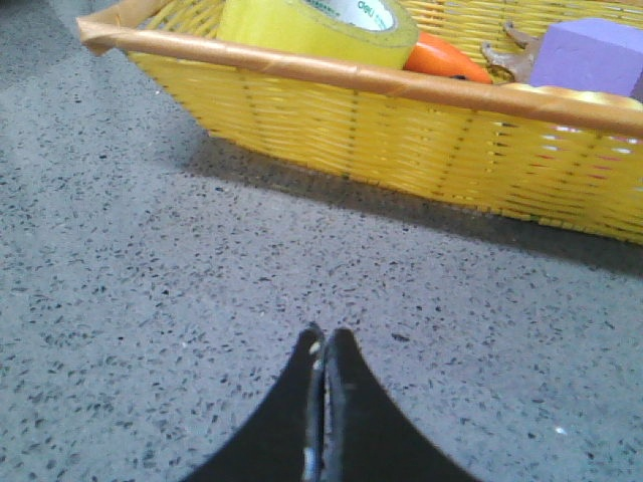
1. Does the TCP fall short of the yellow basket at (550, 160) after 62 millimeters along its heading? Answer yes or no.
Yes.
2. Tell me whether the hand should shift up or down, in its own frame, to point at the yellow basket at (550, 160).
Up.
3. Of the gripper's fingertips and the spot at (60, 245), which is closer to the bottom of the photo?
The gripper's fingertips.
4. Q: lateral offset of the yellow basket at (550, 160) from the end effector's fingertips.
90 millimeters to the right.
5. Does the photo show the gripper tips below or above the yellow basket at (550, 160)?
Below.
